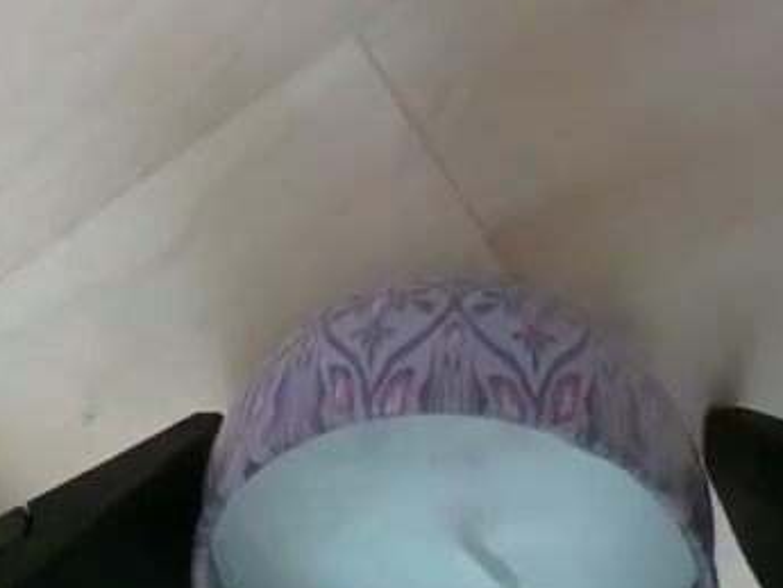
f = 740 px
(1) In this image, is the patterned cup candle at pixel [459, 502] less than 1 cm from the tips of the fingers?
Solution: No
